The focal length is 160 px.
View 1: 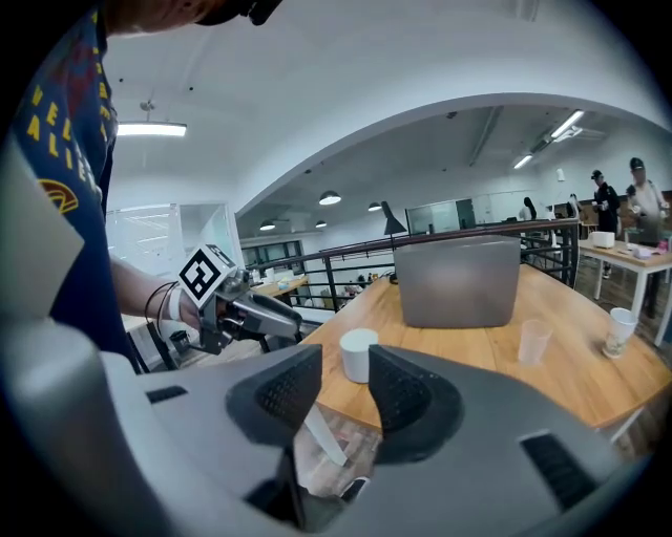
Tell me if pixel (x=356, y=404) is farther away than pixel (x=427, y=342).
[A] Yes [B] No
B
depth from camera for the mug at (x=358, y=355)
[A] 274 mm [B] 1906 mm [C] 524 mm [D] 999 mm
A
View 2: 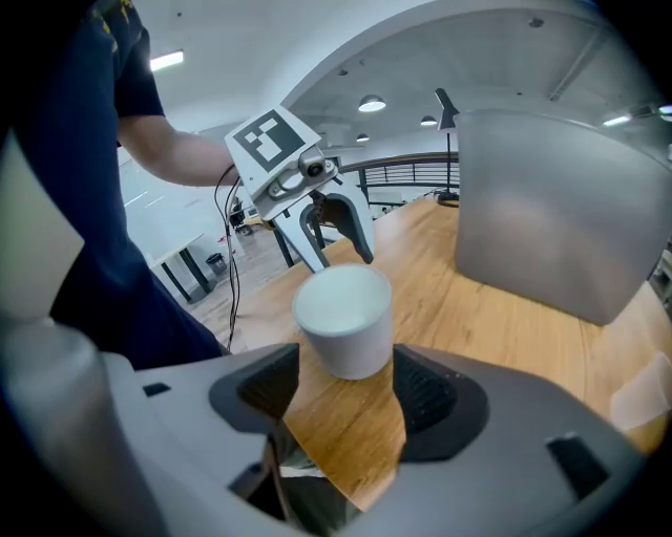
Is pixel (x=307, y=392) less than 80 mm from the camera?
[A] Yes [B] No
B
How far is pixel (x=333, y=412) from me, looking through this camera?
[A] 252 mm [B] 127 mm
B
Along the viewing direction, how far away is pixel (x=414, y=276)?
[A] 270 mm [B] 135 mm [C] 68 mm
A
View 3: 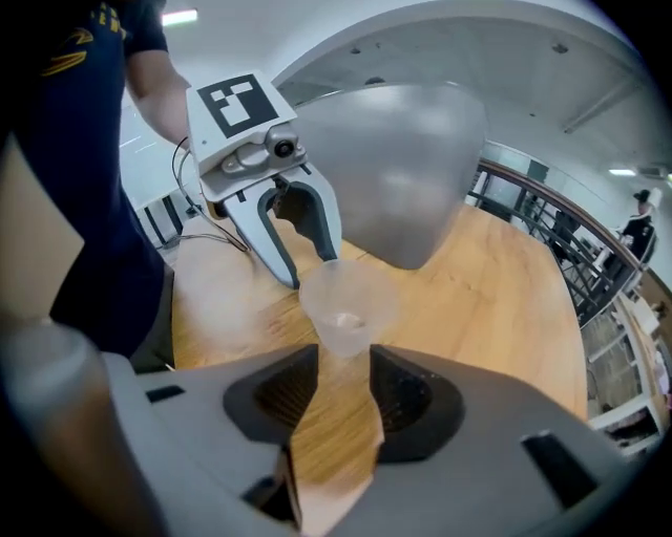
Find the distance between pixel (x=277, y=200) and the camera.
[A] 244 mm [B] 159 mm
B
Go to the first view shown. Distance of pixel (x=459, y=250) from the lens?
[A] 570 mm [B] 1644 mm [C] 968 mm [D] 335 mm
D
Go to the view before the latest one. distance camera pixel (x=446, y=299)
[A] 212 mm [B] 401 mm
A
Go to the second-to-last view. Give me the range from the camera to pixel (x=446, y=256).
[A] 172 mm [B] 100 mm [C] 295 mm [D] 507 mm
C
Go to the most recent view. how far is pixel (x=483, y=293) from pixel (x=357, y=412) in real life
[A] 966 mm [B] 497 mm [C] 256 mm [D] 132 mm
C
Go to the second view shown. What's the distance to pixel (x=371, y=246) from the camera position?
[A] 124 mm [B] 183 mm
B
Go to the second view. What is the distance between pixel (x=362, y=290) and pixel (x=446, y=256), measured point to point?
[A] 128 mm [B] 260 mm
B
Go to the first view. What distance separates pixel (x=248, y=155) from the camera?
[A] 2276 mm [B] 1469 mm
A
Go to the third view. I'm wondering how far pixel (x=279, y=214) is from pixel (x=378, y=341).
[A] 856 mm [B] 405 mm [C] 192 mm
C
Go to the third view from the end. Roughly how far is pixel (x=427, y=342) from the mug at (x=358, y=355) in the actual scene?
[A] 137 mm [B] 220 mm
B
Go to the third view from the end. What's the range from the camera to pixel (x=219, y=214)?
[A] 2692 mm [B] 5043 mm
A
